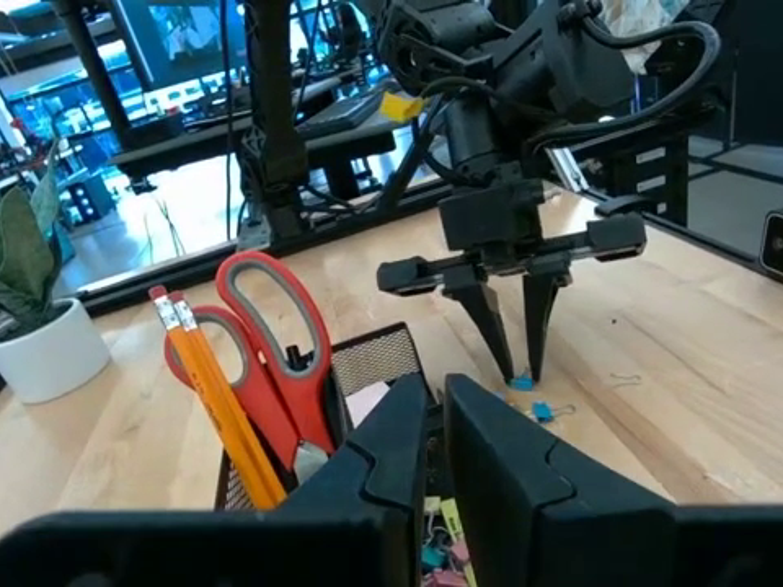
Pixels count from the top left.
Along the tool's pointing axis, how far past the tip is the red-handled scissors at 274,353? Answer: 0.124 metres
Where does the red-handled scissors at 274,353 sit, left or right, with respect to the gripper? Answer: left
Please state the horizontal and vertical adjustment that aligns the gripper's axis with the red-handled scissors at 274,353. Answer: 0.059 metres left; 0.051 metres down
